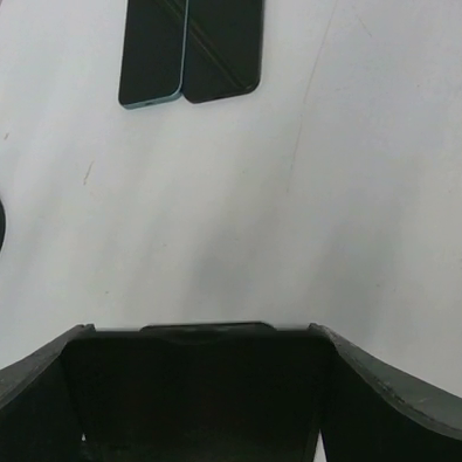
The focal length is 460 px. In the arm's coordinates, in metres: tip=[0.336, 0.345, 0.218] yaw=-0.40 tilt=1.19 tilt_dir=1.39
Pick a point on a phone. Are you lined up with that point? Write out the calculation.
Phone: pixel (156, 22)
Spot straight below the gripper: (200, 335)
Error right in the picture: about -0.140 m
Error up in the picture: about 0.329 m
Picture right, in the arm's axes = (cos(yaw), sin(yaw)) = (cos(-0.40), sin(-0.40)) = (0.921, -0.389)
Picture up, in the arm's axes = (-sin(yaw), cos(yaw)) = (0.389, 0.921)
Move = error right * picture right + error up * picture up = -0.140 * (0.921, -0.389) + 0.329 * (0.389, 0.921) = (-0.001, 0.357) m
Target = tip + move = (0.336, 0.345) + (-0.001, 0.357) = (0.335, 0.702) m
Distance to move = sqrt((-0.001)^2 + 0.357^2) = 0.357 m
Lined up (within 0.02 m)? 0.357 >= 0.02, so no
